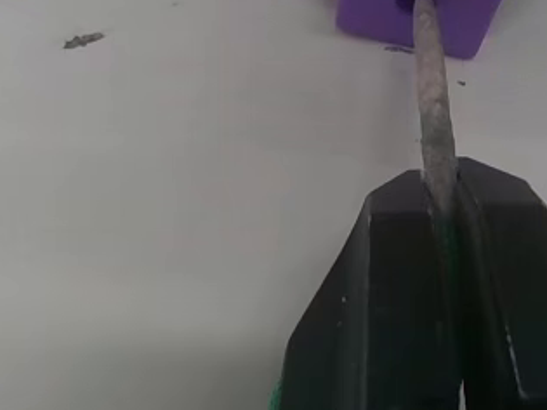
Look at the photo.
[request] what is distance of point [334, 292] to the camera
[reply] The range from the camera to point [334, 292] is 7.2 cm.
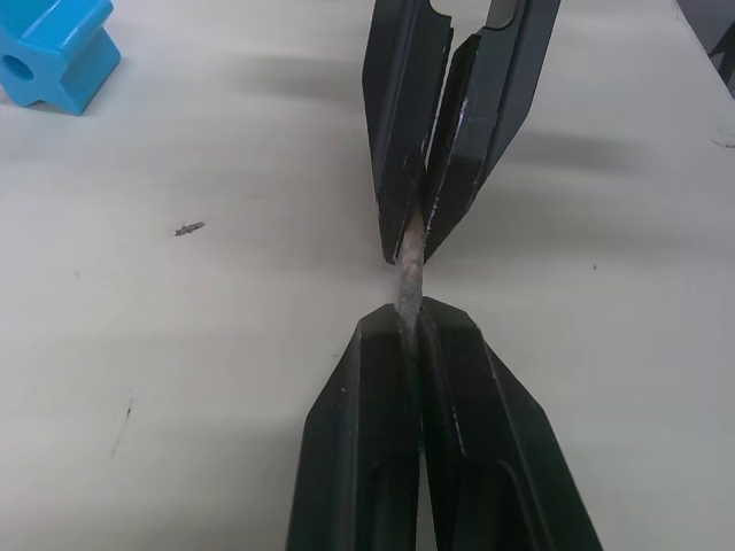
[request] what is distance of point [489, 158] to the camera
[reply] The range from the camera to point [489, 158] is 9.0 cm.
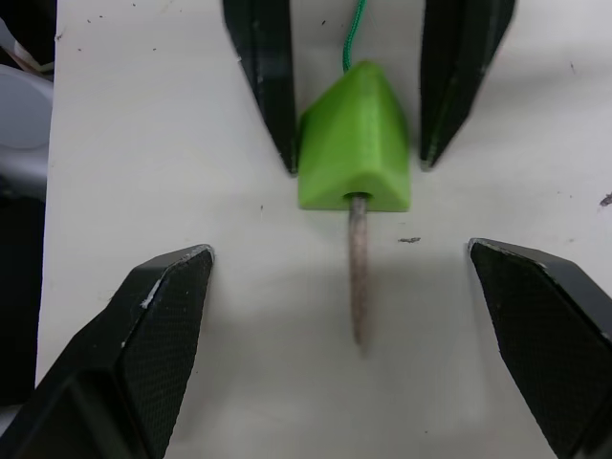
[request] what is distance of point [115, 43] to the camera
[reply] The range from the camera to point [115, 43] is 12.0 cm.
